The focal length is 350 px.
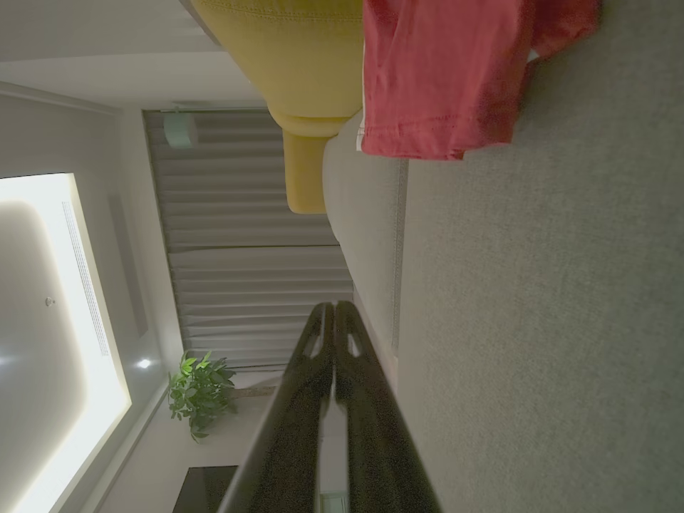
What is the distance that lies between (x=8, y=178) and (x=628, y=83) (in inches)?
121.90

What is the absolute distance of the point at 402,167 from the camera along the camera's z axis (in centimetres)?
61.1

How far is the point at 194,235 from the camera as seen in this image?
3.856 metres

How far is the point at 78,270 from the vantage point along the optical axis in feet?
8.641

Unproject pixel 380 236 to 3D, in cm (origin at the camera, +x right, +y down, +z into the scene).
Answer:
(7.5, -3.8, 70.3)

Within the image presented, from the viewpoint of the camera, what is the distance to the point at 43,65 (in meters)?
1.787

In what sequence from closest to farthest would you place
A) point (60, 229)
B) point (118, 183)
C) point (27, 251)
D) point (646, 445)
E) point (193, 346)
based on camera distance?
point (646, 445) → point (27, 251) → point (60, 229) → point (118, 183) → point (193, 346)

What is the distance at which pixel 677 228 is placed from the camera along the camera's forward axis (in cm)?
11.3

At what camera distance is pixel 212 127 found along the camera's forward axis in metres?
3.674

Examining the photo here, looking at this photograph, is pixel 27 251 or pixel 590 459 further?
pixel 27 251

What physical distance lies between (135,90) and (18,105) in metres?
0.757

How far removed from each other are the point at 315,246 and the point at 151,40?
8.530 ft

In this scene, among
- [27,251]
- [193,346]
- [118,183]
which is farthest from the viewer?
[193,346]

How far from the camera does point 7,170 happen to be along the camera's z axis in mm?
2182

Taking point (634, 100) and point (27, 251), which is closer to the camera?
point (634, 100)

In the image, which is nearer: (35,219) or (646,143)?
(646,143)

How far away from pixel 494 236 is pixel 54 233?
3.125 meters

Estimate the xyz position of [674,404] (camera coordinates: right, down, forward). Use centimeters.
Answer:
(11.1, 4.9, 11.2)

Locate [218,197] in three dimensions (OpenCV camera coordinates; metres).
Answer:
(-1.342, -0.634, 3.820)

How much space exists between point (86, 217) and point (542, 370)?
360.6 centimetres

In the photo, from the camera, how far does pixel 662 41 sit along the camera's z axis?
0.116m

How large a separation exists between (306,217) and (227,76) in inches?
75.24

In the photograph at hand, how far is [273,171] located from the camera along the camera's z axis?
383.3 cm
